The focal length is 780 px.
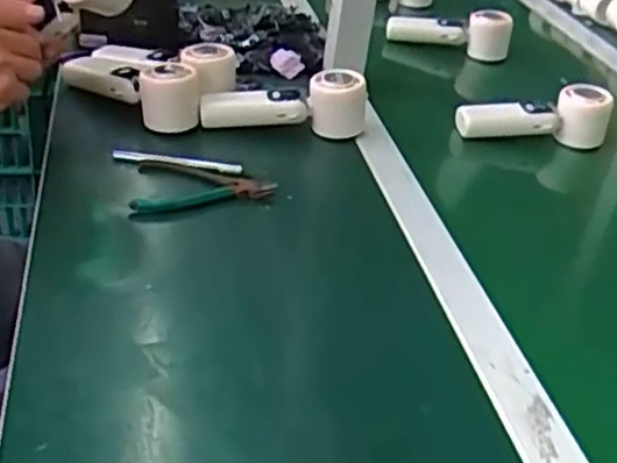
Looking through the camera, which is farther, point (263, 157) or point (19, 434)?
point (263, 157)

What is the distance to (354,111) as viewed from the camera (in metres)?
0.774

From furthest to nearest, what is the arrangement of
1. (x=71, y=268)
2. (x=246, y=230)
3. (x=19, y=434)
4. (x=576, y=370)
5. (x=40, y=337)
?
(x=576, y=370) > (x=246, y=230) > (x=71, y=268) > (x=40, y=337) > (x=19, y=434)

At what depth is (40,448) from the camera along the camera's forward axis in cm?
43.9

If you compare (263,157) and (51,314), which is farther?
(263,157)

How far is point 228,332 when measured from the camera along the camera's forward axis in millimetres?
544

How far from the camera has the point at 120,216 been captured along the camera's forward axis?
0.629 meters

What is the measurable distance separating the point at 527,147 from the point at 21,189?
72.9 cm

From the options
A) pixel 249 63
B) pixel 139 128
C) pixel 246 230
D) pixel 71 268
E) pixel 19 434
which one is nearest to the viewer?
pixel 19 434

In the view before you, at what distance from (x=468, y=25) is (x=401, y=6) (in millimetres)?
202

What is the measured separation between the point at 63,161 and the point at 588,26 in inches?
36.12

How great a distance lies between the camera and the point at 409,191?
74.0 centimetres

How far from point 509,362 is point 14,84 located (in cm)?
43.7

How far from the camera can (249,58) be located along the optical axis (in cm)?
90.5

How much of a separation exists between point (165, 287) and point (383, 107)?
26.19 inches

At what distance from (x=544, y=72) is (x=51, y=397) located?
884 mm

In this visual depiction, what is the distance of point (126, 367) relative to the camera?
498 millimetres

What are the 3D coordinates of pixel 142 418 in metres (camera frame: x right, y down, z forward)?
(-0.098, 0.110, 0.464)

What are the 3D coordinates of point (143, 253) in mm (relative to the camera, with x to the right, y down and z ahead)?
(-126, 16, 599)

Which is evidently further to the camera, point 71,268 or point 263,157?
point 263,157

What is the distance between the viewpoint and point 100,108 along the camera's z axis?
0.772m

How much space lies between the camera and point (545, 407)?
0.504 meters

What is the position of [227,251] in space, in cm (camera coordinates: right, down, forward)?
(-6.4, 1.6, 61.3)
